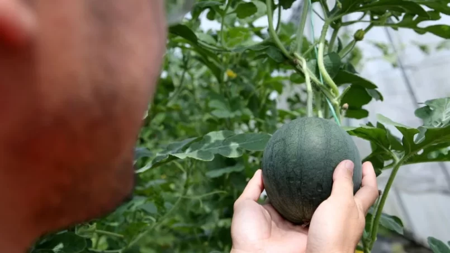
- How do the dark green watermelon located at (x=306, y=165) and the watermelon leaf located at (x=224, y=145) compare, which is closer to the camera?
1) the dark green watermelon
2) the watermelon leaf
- 1
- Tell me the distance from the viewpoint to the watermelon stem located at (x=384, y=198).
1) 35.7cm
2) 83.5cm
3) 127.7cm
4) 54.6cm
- 2
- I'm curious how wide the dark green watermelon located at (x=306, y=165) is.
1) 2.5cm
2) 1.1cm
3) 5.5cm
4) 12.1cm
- 4
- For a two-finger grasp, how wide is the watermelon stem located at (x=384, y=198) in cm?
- 0.8cm
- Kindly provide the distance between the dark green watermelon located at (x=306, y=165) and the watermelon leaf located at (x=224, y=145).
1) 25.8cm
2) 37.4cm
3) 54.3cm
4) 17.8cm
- 4
